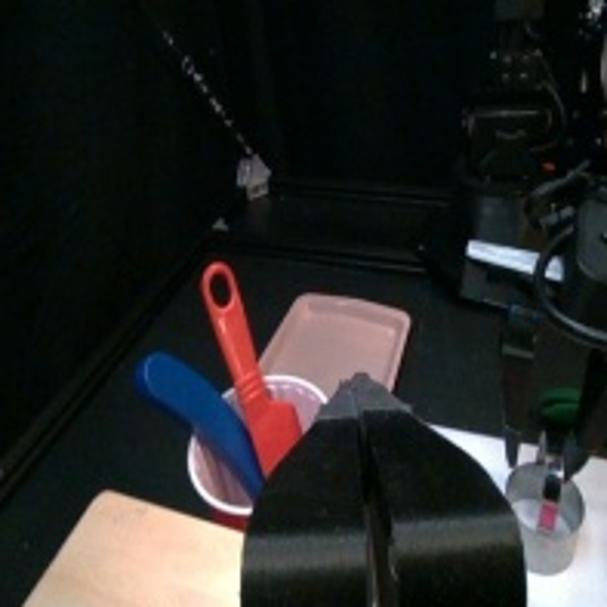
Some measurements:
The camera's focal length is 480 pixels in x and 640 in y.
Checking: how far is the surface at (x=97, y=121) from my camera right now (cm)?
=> 56.9 cm
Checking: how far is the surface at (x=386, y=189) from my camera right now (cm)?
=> 81.0 cm
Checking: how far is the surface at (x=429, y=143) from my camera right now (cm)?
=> 76.4 cm
